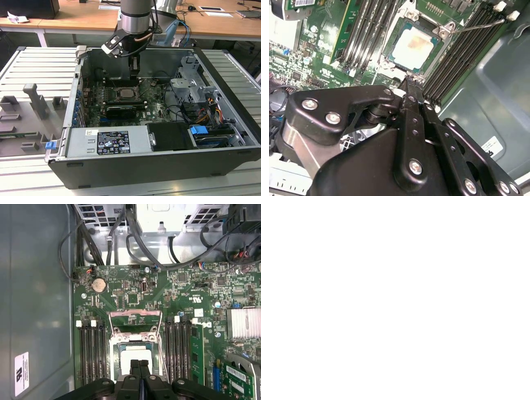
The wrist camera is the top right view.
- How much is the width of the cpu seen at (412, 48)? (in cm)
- The real width of the cpu seen at (412, 48) is roughly 4 cm.
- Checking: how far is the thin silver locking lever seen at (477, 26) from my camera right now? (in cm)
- Judging by eye, the thin silver locking lever seen at (477, 26) is 19 cm from the camera.
